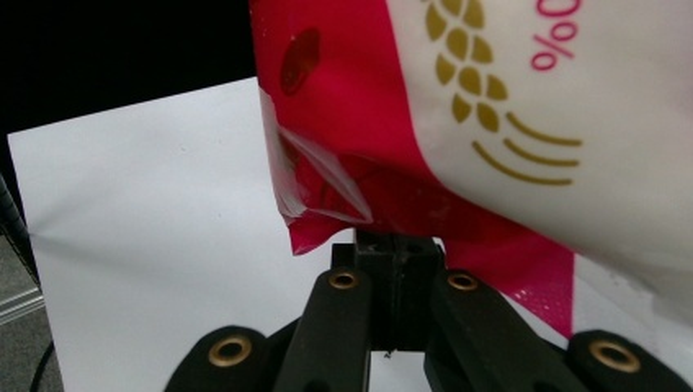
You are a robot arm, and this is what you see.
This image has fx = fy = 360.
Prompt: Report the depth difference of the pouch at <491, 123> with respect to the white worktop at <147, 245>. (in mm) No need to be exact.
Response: -158 mm

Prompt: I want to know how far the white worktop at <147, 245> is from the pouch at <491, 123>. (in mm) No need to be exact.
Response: 220 mm

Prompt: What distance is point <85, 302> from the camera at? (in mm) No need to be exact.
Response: 187 mm

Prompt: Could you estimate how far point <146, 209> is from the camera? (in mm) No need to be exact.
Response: 244 mm

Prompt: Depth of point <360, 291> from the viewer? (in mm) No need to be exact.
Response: 73 mm

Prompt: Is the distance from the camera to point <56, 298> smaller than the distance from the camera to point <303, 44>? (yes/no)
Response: No

